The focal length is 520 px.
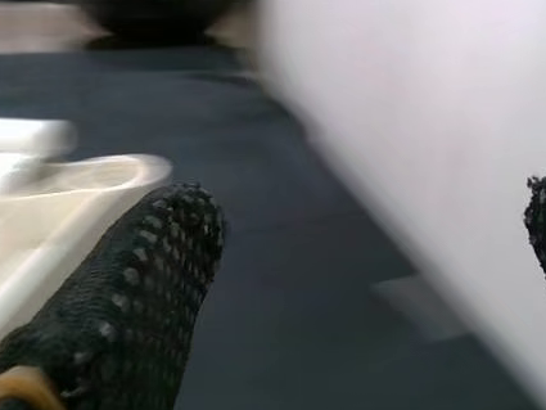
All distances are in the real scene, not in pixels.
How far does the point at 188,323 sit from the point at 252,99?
2.416ft

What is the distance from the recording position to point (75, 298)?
6.7 cm

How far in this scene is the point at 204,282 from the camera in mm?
97

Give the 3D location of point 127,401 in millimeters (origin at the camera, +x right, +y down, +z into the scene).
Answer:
(-18, 24, 67)

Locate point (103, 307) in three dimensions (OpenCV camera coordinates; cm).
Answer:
(-2.0, 1.2, 6.6)

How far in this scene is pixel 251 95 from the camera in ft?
2.66

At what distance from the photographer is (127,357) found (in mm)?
66

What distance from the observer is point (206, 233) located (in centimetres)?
9.7

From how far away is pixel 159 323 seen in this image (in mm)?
75

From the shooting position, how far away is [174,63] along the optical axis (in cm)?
88.9

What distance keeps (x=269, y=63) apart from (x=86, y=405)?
2.632 feet

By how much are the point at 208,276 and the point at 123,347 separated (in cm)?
3.4

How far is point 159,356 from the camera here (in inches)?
2.92

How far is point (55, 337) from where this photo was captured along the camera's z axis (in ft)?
0.20

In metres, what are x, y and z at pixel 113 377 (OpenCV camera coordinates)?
(-0.019, 0.020, 0.064)
